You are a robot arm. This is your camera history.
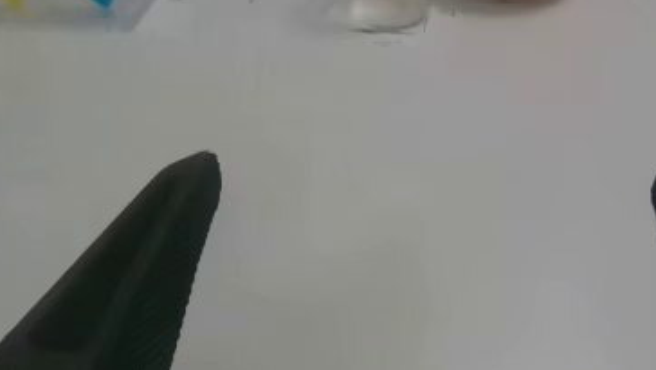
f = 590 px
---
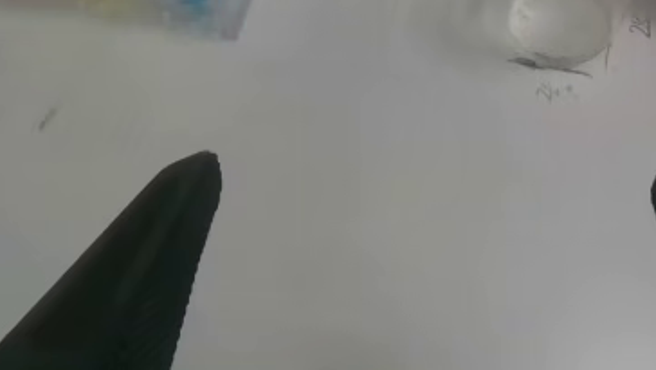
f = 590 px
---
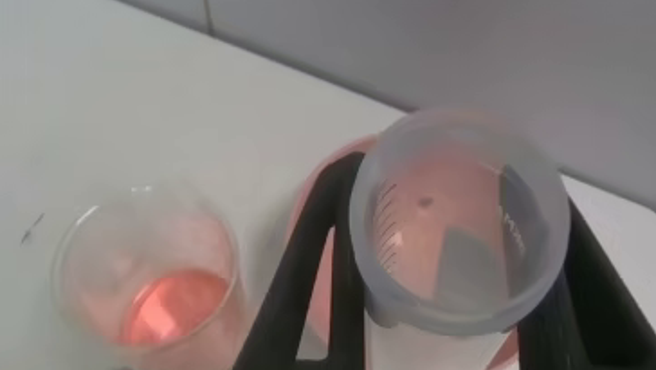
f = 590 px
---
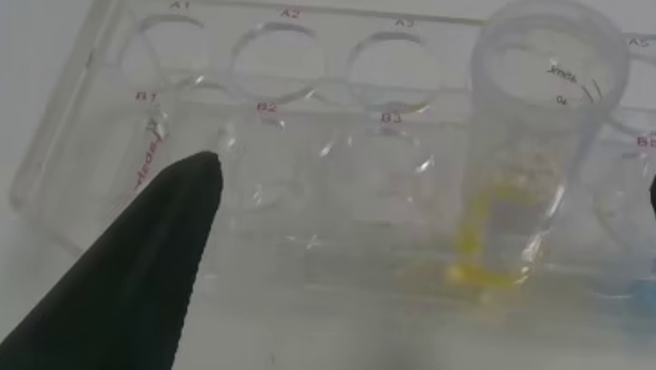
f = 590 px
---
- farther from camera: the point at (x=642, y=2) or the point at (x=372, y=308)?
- The point at (x=642, y=2)
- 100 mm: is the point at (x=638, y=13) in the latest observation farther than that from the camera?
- Yes
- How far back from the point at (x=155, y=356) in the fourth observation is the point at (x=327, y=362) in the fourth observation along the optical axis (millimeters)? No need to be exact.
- 120 mm
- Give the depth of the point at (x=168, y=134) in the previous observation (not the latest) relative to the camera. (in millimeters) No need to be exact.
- 426 mm
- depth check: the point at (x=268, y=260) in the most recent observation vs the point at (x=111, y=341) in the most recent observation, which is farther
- The point at (x=268, y=260) in the most recent observation
